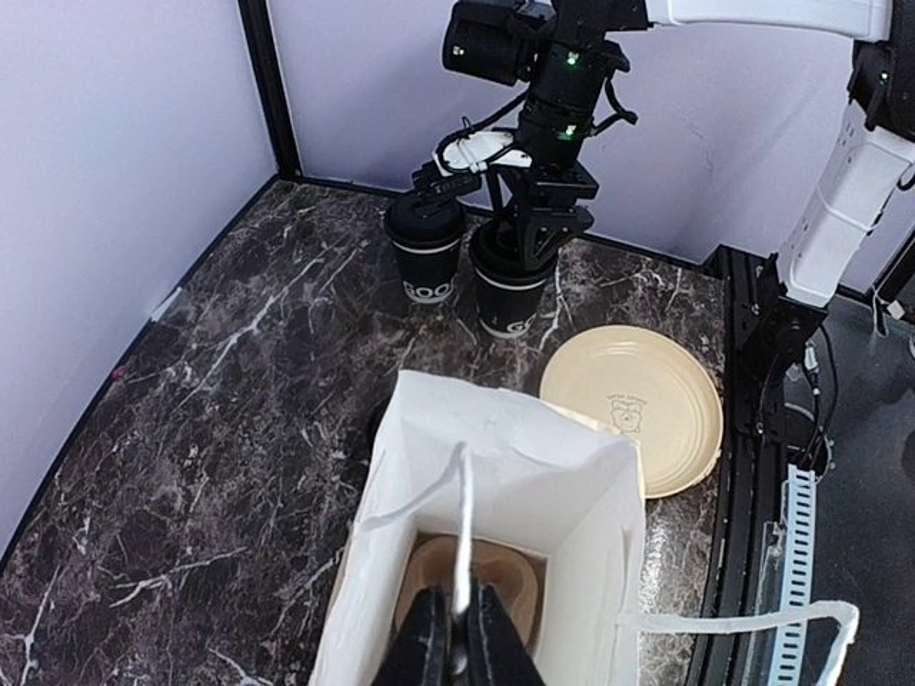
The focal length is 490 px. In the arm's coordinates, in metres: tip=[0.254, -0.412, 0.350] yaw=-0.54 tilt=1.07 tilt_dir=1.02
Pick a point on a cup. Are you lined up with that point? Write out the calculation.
Cup: at (423, 232)
Going straight down, the gripper lands at: (457, 652)
Offset right in the image: about -0.025 m
Offset up in the image: about 0.372 m
Image right, in the arm's axes = (cos(yaw), sin(yaw)) = (cos(-0.54), sin(-0.54)) = (0.858, -0.514)
Image up, in the arm's axes = (-sin(yaw), cos(yaw)) = (0.514, 0.858)
Move = offset right * image right + offset up * image up = -0.025 * (0.858, -0.514) + 0.372 * (0.514, 0.858) = (0.170, 0.332) m
Goal = tip + move = (0.254, -0.412) + (0.170, 0.332) = (0.424, -0.080) m
Distance to move = sqrt(0.170^2 + 0.332^2) = 0.373 m
Lined up (within 0.02 m)? 0.373 >= 0.02, so no
